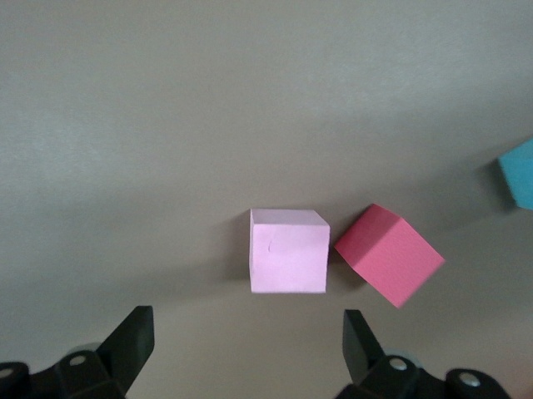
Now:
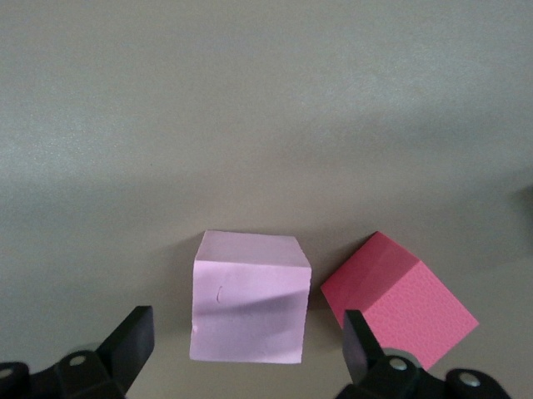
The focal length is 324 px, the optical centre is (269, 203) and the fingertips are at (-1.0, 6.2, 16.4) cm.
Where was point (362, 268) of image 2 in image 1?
[363, 229]
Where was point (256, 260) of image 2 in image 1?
[293, 223]
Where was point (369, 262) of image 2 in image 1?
[368, 224]
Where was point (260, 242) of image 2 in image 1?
[291, 213]
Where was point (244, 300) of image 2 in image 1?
[286, 249]
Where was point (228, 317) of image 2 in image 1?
[276, 262]
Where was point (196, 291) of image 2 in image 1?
[255, 244]
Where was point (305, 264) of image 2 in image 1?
[325, 224]
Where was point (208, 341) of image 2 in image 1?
[264, 279]
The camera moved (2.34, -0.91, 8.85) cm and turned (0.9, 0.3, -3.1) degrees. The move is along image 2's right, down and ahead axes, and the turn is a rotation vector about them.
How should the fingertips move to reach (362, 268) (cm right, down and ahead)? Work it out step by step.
Same point in image 1: (363, 229)
Lens distortion: small
Without the rotation = (363, 229) rotated by (-0.9, -0.3, 3.1) degrees = (360, 239)
Parallax in y = 239 - 268 = -29 px
Pixels from centre = 239 - 203 = 36 px
Depth = (focal length * move down - pixels from centre * move ahead) / parallax = (324 * (-0.91) - 36 * 8.85) / (-29) = (-294.84 - 318.6) / (-29) = -613.44 / (-29) = 21.2 cm
Right of the camera = (x - centre x) * depth / focal length = (362 - 269) * 21.2 / 324 = 6.1 cm
Down from the camera = (y - centre y) * depth / focal length = (268 - 203) * 21.2 / 324 = 4.3 cm
From the fingertips = (right, down, depth) - fingertips = (6.1, 4.3, 21.2) - (-1.0, 6.2, 16.4) = (7.1, -1.9, 4.8) cm
Between the fingers? no
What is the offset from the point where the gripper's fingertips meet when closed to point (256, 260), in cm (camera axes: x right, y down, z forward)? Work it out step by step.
Same point in image 1: (293, 223)
Lens distortion: small
Without the rotation = (293, 223) rotated by (-0.9, -0.3, 3.1) degrees = (290, 229)
Parallax in x = 290 - 256 = 34 px
Pixels from centre = 290 - 269 = 21 px
Depth = (focal length * move right - pixels from centre * move ahead) / parallax = (324 * 2.34 - 21 * 8.85) / 34 = (758.16 - 185.85) / 34 = 572.31 / 34 = 16.8 cm
Right of the camera = (x - centre x) * depth / focal length = (256 - 269) * 16.8 / 324 = -0.7 cm
Down from the camera = (y - centre y) * depth / focal length = (260 - 203) * 16.8 / 324 = 3.0 cm
From the fingertips = (right, down, depth) - fingertips = (-0.7, 3.0, 16.8) - (-1.0, 6.2, 16.4) = (0.3, -3.2, 0.4) cm
Between the fingers? no
